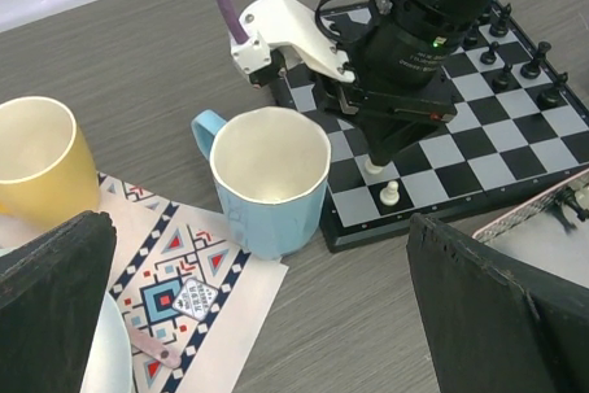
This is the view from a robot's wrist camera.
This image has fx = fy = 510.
Nudging the yellow cup at pixel [26, 148] sideways with fingers on its right side in the camera's view: toward the gripper or away from the gripper? away from the gripper
If a robot sorting these two by position mixed up its rule and ordered them left-to-right instead of right-to-left, which comes first, the off-white pawn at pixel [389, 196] or the yellow cup at pixel [26, 148]? the yellow cup
If the off-white pawn were moved farther out on its current side of the gripper, which way would it go in the image, left or right? right
Moving the white plate at pixel [107, 380] away from the photo's centre by pulling: which side is the puller on, right or left? left
